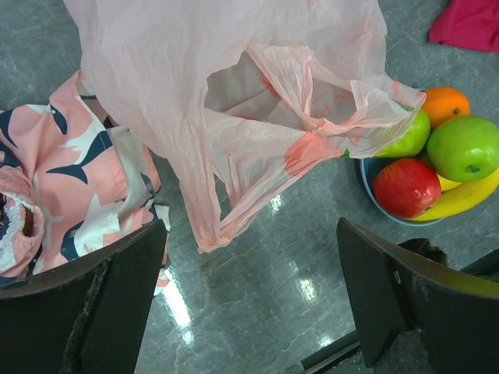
**Question:** How far away is the blue plate at x=371, y=167 from the hand's fingertips?
**Answer:** 32.6 cm

**Question:** Checking alignment with the plastic bag at x=309, y=81: does the arm go left or right?
**Answer:** right

**Question:** Does aligning the hand with the yellow banana at x=456, y=200 involve moving right? (Y/N)
**Answer:** Y

**Question:** Compute the depth of the plastic bag at x=309, y=81 in camera coordinates.
**Answer:** 33.8 cm

**Question:** Depth reading at the yellow banana at x=456, y=200?
**Answer:** 43.0 cm

